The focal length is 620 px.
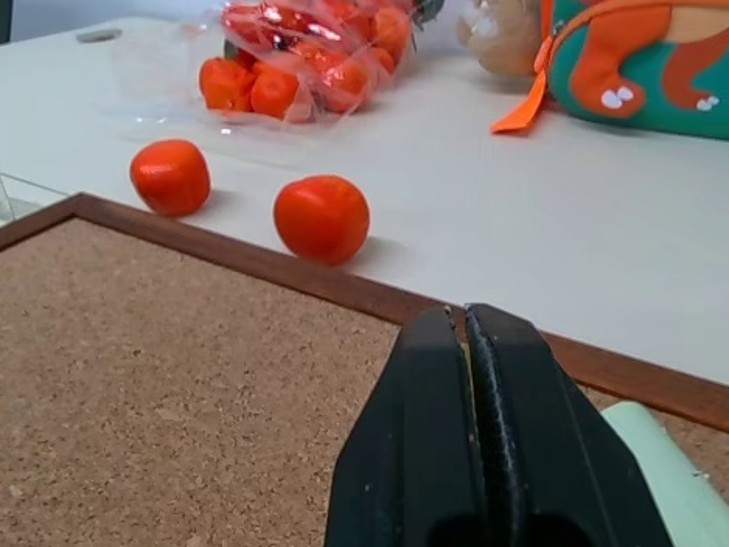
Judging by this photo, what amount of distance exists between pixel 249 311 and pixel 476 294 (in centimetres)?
9.0

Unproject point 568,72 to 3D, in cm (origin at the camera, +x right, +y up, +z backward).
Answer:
(13.8, 13.6, -40.5)

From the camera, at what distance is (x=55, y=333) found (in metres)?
0.22

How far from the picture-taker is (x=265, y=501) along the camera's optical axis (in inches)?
6.10

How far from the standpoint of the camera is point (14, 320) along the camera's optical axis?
22.9cm

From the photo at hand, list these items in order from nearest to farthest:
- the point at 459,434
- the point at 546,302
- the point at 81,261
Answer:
the point at 459,434 → the point at 546,302 → the point at 81,261

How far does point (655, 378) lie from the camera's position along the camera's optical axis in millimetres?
182

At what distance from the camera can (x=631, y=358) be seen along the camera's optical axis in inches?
7.48

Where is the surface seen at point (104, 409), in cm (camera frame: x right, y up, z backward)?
(-7.7, -4.1, -18.6)

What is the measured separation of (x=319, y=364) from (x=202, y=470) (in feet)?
0.17

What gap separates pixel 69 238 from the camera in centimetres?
28.3

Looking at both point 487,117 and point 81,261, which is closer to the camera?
point 81,261

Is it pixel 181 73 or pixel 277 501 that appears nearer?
pixel 277 501

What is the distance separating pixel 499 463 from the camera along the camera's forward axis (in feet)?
0.22

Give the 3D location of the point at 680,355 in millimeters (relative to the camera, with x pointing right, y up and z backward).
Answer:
(110, -29, -207)

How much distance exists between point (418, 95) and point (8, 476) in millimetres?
404

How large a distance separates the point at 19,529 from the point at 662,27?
0.41 metres

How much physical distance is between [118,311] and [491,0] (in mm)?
368

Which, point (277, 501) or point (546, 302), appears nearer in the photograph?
point (277, 501)

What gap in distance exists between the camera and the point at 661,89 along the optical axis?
0.38 meters

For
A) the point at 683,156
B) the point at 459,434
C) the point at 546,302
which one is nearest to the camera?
the point at 459,434

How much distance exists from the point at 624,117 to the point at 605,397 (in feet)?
0.89

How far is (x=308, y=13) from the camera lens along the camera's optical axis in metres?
0.47
